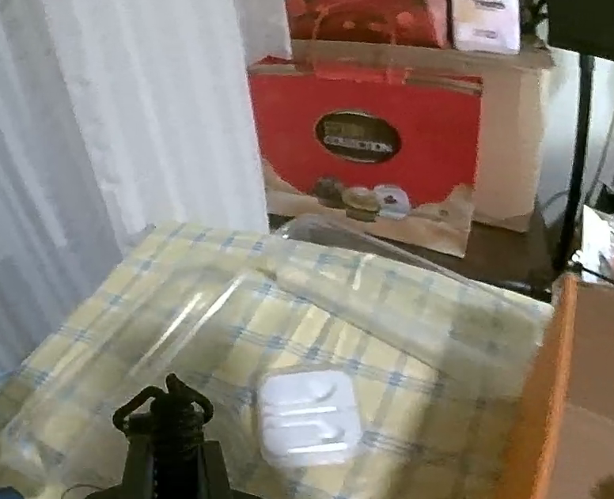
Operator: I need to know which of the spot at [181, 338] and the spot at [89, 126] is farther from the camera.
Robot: the spot at [89, 126]
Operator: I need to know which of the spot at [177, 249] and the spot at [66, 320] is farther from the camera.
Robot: the spot at [177, 249]
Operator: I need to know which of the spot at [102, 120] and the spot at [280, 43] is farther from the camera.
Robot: the spot at [280, 43]
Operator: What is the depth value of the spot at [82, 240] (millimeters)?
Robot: 472 millimeters
